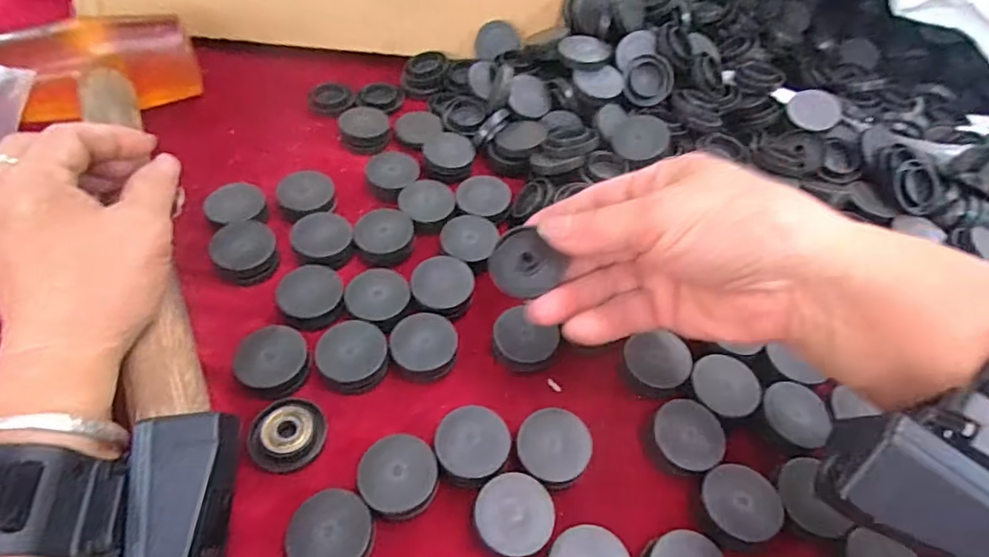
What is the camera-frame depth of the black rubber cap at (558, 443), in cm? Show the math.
Opposite edges: (554, 407), (554, 488)
Actual size across the line of sight ~ 3.6 cm
Size in the image = 488 - 407 = 81 px
Focal length ~ 550 px
Distance = focal length * actual size / size in the image = 550 * 3.6 / 81 = 24.4 cm
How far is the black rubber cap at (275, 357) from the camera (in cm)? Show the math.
Opposite edges: (232, 362), (309, 362)
Actual size across the line of sight ~ 3.6 cm
Size in the image = 309 - 232 = 77 px
Distance = focal length * actual size / size in the image = 550 * 3.6 / 77 = 25.7 cm
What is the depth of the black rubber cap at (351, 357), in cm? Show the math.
Opposite edges: (314, 356), (388, 356)
Actual size across the line of sight ~ 3.6 cm
Size in the image = 388 - 314 = 74 px
Distance = focal length * actual size / size in the image = 550 * 3.6 / 74 = 26.8 cm
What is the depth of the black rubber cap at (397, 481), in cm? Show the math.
Opposite edges: (397, 433), (397, 519)
Actual size across the line of sight ~ 3.7 cm
Size in the image = 519 - 433 = 86 px
Distance = focal length * actual size / size in the image = 550 * 3.7 / 86 = 23.7 cm
